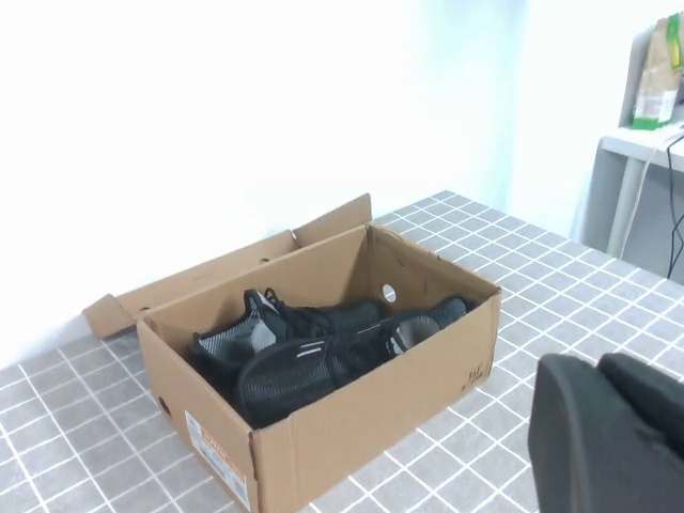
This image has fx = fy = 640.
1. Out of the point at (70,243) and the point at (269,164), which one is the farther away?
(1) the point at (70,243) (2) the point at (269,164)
(2) the point at (269,164)
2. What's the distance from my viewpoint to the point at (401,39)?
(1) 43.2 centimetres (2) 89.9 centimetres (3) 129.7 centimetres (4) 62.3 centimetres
(2) 89.9 centimetres
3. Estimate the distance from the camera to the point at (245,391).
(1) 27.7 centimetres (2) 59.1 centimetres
(2) 59.1 centimetres
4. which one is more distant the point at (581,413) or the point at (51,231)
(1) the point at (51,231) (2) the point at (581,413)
(1) the point at (51,231)
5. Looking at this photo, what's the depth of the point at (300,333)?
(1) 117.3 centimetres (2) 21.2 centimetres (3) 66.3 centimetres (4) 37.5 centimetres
(3) 66.3 centimetres
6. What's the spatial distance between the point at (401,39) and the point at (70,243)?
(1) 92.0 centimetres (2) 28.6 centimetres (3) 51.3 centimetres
(3) 51.3 centimetres
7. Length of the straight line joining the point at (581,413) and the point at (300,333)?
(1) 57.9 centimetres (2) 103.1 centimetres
(1) 57.9 centimetres
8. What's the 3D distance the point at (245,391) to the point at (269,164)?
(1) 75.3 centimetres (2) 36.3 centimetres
(2) 36.3 centimetres
